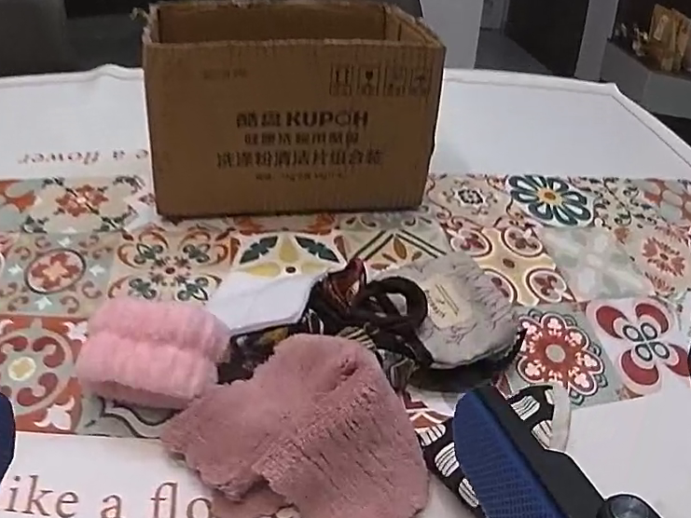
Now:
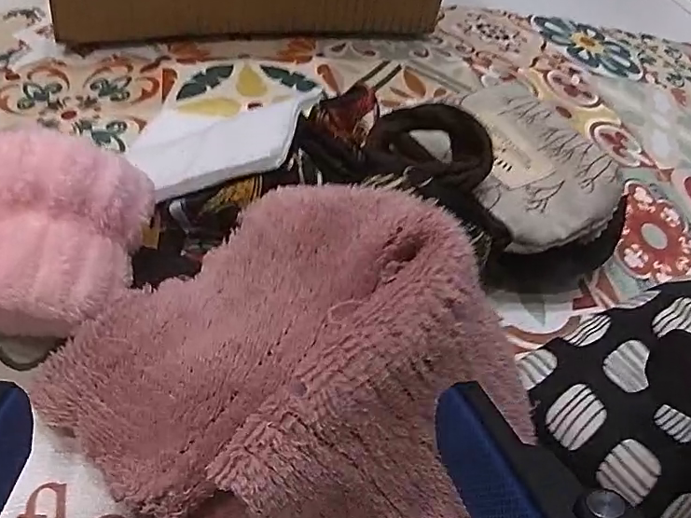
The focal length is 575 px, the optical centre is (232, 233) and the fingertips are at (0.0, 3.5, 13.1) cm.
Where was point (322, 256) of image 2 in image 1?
[313, 371]
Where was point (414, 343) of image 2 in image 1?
[346, 412]
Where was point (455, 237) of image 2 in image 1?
[372, 364]
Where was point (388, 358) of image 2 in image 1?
[334, 418]
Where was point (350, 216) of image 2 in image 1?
[326, 352]
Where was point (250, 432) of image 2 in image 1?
[271, 450]
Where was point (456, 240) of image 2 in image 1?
[372, 366]
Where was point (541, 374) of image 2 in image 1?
[435, 436]
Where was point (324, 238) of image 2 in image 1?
[314, 362]
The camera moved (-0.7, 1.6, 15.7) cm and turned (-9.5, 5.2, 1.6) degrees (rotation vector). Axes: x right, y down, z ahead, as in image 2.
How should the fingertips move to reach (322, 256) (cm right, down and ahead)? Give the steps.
In image 1: (313, 371)
Lens distortion: small
Corrected for the turn = (313, 371) rotated by (9.5, -5.2, -1.6) degrees = (261, 271)
Disparity in x = 261 - 322 = -61 px
Pixels from centre = 261 - 232 = 29 px
Depth = (focal length * move right - pixels from centre * move ahead) / disparity = (575 * (-0.7) - 29 * 15.7) / (-61) = (-402.5 - 455.3) / (-61) = -857.8 / (-61) = 14.1 cm
Right of the camera = (x - centre x) * depth / focal length = (322 - 232) * 14.1 / 575 = 2.2 cm
Down from the camera = (y - centre y) * depth / focal length = (256 - 233) * 14.1 / 575 = 0.6 cm
Offset = (right, down, depth) - fingertips = (2.2, 0.6, 14.1) - (0.0, 3.5, 13.1) = (2.2, -2.9, 1.0) cm
Is that point where the fingertips would close? no
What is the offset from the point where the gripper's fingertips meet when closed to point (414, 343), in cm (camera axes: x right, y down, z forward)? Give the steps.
In image 1: (346, 412)
Lens distortion: small
Corrected for the turn = (346, 412) rotated by (9.5, -5.2, -1.6) degrees = (293, 308)
Disparity in x = 293 - 414 = -121 px
Pixels from centre = 293 - 232 = 61 px
Depth = (focal length * move right - pixels from centre * move ahead) / disparity = (575 * (-0.7) - 61 * 15.7) / (-121) = (-402.5 - 957.7) / (-121) = -1360.2 / (-121) = 11.2 cm
Right of the camera ~ 3.7 cm
Down from the camera ~ 2.3 cm
Offset = (right, down, depth) - fingertips = (3.7, 2.3, 11.2) - (0.0, 3.5, 13.1) = (3.7, -1.2, -1.9) cm
Is that point where the fingertips would close? maybe
